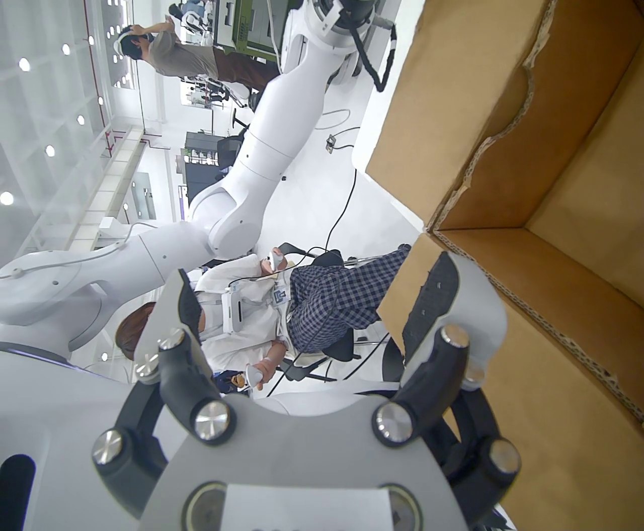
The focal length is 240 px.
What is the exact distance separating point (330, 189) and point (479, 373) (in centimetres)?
197.6

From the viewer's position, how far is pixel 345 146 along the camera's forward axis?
5.755 feet

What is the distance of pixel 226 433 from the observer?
0.053 m

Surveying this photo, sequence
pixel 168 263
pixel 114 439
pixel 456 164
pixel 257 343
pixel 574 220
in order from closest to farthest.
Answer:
pixel 114 439 → pixel 456 164 → pixel 574 220 → pixel 168 263 → pixel 257 343

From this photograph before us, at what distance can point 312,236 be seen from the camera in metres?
2.232

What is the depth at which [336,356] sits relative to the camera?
993 millimetres

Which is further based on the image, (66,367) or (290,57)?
(290,57)

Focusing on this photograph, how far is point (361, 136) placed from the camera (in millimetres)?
562

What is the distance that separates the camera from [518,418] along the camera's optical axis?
0.504 feet

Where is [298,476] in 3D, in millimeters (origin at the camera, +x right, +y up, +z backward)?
(-4, -47, -49)

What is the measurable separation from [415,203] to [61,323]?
447 millimetres

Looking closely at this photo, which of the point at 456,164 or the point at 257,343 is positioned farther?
the point at 257,343

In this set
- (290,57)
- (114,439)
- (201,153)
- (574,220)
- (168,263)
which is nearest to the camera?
(114,439)

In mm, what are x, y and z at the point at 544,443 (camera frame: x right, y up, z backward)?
(150, -123, -139)

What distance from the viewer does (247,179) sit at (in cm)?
36.6

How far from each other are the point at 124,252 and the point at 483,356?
0.433 metres

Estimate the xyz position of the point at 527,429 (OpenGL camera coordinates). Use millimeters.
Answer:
(145, -118, -148)

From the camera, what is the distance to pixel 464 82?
0.597 feet

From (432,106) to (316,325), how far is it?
69.7cm

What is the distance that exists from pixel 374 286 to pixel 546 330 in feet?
1.925

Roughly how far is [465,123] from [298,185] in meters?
2.449

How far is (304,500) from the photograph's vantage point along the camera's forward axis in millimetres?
45

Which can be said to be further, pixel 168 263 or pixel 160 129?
pixel 160 129
